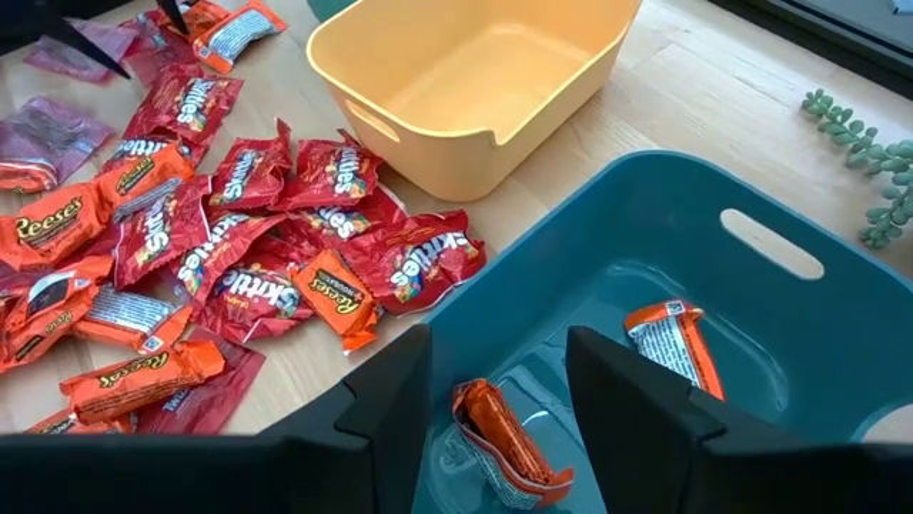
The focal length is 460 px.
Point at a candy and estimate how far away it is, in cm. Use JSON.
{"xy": [119, 387], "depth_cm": 23.5}
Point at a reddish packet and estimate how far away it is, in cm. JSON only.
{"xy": [417, 257], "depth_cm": 26.9}
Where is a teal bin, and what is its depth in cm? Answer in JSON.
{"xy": [632, 249], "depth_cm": 26.1}
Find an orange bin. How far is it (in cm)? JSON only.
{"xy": [461, 76], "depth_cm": 37.2}
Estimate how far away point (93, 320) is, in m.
0.27
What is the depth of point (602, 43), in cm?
34.9
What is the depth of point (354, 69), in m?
0.32
